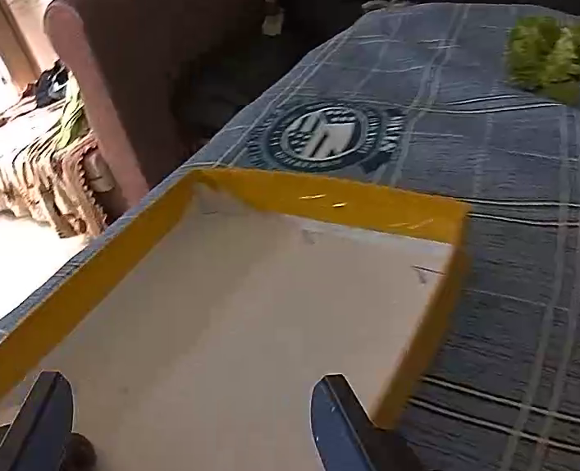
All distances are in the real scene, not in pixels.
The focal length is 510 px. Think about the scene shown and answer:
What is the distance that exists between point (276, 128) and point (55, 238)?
1.766 meters

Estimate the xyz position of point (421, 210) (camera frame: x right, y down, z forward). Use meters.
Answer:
(0.083, -0.016, 0.311)

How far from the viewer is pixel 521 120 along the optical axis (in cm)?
41.2

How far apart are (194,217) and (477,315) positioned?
23.4cm

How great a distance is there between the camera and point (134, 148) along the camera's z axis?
1.420m

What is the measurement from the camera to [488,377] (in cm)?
24.3

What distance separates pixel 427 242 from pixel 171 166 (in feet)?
4.351

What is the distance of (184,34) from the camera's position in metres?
1.415

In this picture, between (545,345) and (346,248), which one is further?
(346,248)

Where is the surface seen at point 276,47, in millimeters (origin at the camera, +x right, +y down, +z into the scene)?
(-27, -582, 1490)

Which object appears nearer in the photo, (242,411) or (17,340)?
(242,411)

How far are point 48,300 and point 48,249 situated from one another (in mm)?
1797

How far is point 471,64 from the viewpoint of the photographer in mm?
522

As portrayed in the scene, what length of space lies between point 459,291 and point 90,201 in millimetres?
1591

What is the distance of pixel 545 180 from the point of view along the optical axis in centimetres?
34.3

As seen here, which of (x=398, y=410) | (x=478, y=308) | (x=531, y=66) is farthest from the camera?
(x=531, y=66)

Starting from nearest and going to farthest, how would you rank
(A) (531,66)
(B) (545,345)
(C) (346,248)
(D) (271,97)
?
(B) (545,345)
(C) (346,248)
(A) (531,66)
(D) (271,97)

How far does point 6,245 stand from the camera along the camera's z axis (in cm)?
204.6

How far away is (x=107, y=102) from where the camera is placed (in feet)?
4.332

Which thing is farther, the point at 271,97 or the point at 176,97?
the point at 176,97

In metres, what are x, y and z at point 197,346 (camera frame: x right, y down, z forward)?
(-0.056, 0.069, 0.303)

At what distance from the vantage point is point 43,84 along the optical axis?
2.354 m

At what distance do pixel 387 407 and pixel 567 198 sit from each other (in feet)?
0.715
